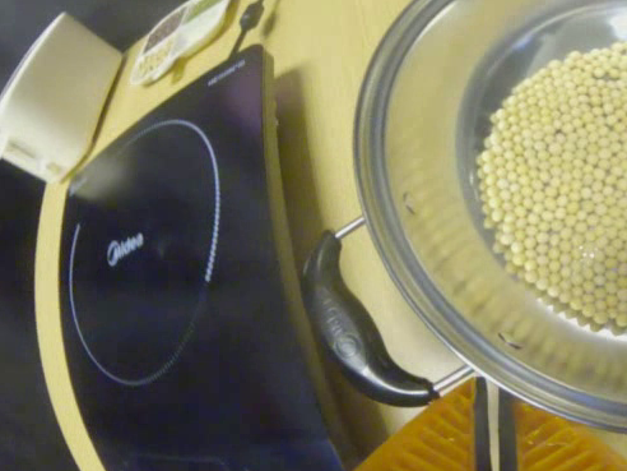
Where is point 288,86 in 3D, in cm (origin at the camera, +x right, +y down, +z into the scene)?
(-2.9, -13.5, 31.9)

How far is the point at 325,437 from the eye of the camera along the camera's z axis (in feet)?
0.560

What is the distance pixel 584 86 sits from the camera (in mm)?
176

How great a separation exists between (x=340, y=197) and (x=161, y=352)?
0.526 ft

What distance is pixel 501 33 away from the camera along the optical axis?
0.617 feet

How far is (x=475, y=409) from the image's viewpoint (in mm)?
115

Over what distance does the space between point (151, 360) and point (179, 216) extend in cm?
10.3

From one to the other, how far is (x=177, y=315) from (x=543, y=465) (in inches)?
8.22

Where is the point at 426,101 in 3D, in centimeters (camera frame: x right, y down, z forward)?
(5.2, -7.5, 18.7)

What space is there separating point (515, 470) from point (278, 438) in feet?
0.431

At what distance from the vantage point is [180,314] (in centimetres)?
23.4

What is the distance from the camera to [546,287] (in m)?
0.165

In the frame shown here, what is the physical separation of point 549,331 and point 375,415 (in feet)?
0.372

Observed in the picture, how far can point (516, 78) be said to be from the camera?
0.197 metres

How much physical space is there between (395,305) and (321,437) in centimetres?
9.0

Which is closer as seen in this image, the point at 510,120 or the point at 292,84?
the point at 510,120

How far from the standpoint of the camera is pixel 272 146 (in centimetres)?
24.5

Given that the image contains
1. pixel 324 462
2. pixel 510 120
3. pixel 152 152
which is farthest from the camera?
pixel 152 152

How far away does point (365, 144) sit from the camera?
171 mm

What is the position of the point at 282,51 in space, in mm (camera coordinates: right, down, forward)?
(-43, -185, 345)

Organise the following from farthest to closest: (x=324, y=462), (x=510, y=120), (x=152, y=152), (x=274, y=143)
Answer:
(x=152, y=152) → (x=274, y=143) → (x=510, y=120) → (x=324, y=462)

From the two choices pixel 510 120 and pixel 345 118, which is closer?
pixel 510 120
